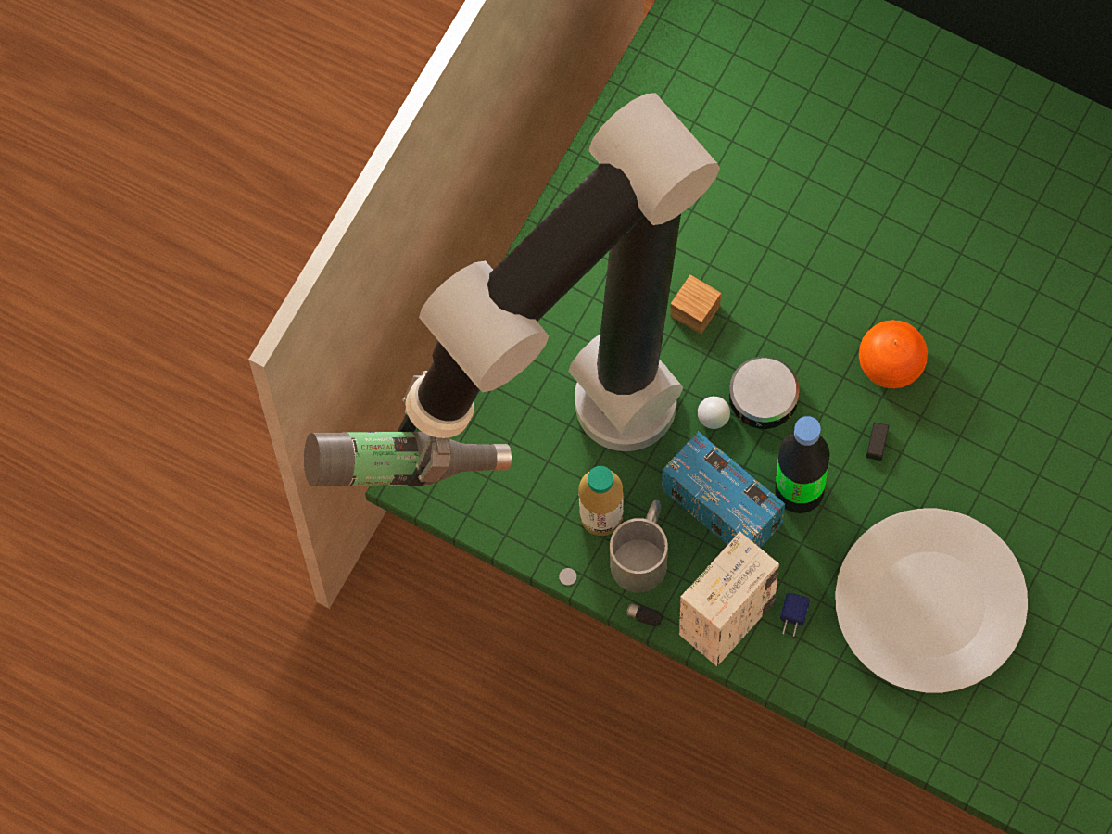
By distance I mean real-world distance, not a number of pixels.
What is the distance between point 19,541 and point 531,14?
1141 mm

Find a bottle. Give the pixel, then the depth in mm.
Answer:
(802,467), 4549 mm

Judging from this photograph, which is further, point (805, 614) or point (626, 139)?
point (805, 614)

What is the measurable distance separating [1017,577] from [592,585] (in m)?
0.510

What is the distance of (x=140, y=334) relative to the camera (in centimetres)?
546.9

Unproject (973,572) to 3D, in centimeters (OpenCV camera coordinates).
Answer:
(50.3, 18.7, 466.2)

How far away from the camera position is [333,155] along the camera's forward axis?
18.216ft

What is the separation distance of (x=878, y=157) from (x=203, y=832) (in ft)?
4.297

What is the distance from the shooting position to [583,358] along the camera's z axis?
4.630m

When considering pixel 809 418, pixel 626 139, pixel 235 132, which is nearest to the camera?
pixel 626 139

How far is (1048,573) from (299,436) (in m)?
0.922

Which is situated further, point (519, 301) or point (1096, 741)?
point (1096, 741)

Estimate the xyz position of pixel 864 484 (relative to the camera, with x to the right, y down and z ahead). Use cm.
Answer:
(37.5, 8.2, 470.5)

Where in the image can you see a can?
(764, 392)

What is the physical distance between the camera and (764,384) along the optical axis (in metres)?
4.713

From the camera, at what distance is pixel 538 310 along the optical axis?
408.4 centimetres

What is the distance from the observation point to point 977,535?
4663mm

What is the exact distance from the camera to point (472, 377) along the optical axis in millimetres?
4087

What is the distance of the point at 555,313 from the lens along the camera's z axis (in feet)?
15.701
